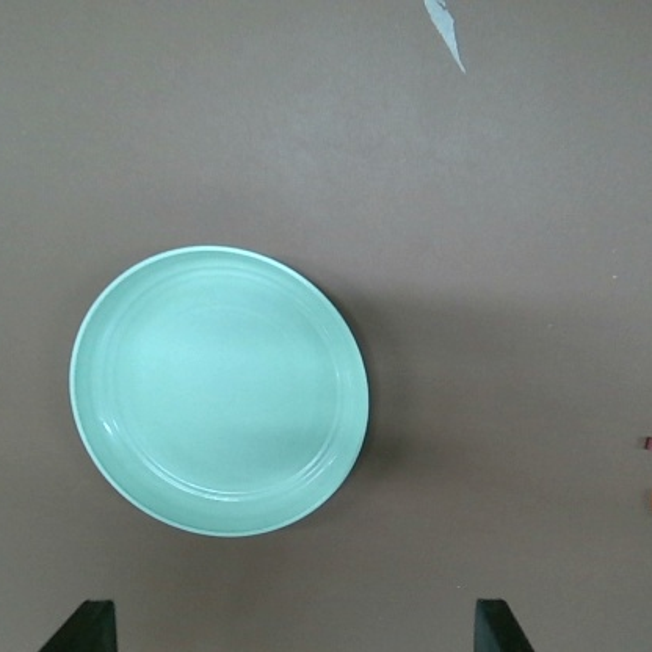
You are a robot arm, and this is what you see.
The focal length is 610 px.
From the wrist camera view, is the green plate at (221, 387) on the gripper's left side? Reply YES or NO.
YES
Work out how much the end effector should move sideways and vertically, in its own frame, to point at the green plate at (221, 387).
left: 6.8 centimeters; up: 3.7 centimeters
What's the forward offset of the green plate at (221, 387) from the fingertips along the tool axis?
about 25.4 centimeters
